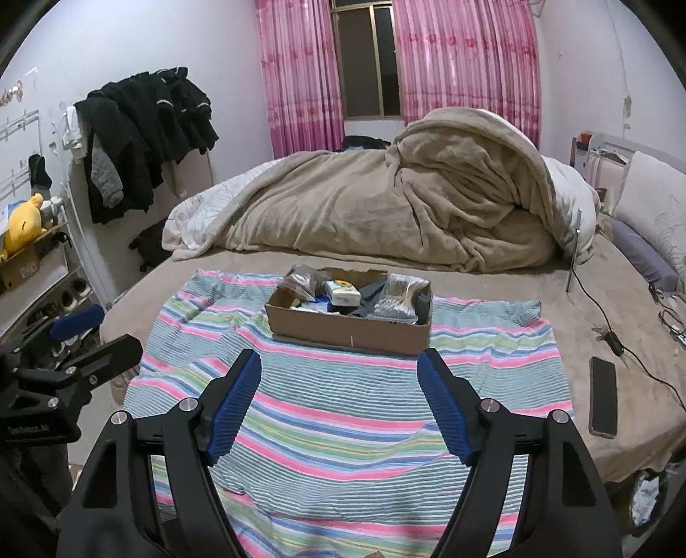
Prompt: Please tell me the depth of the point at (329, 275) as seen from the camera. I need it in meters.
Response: 0.48

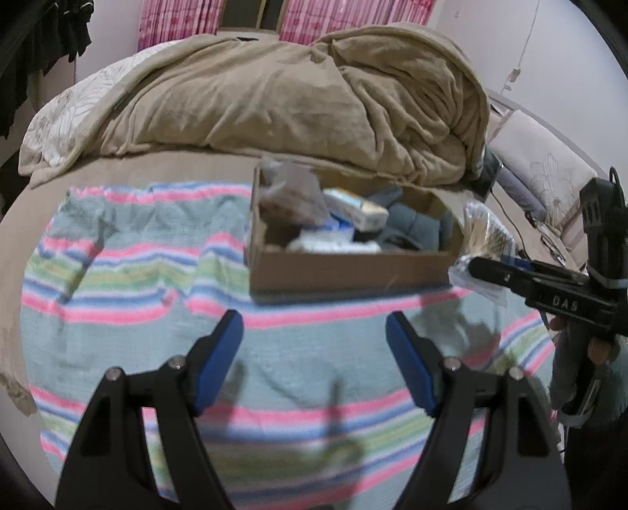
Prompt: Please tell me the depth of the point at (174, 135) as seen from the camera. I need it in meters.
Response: 0.36

